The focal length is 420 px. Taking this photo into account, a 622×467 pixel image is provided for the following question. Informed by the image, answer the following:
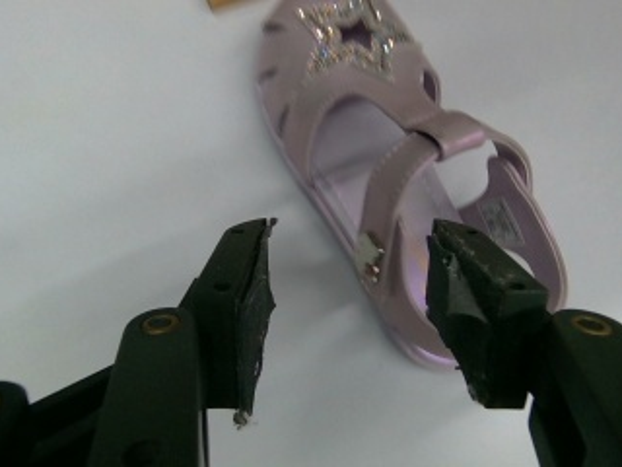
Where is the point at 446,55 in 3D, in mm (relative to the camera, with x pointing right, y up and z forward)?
(73, 96, 225)

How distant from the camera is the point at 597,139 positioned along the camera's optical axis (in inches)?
8.74

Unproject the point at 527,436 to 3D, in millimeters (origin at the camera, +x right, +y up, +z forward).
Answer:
(96, -90, 185)

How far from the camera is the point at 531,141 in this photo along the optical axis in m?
0.218

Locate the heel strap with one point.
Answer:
(395,209)

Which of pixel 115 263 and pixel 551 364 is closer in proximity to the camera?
pixel 551 364

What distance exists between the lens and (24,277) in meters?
0.183

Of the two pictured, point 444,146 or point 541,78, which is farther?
point 541,78

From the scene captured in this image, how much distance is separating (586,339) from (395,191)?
84mm

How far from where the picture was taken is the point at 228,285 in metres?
0.078

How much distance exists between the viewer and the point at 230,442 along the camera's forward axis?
0.576 ft

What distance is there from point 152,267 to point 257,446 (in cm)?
8.9

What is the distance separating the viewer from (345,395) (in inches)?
7.22

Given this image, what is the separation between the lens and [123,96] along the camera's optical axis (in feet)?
0.675

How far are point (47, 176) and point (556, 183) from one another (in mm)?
248

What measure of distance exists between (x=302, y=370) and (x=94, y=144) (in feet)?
0.466

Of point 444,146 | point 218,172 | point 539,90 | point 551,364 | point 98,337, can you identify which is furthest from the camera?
point 539,90

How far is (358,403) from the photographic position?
7.21 inches
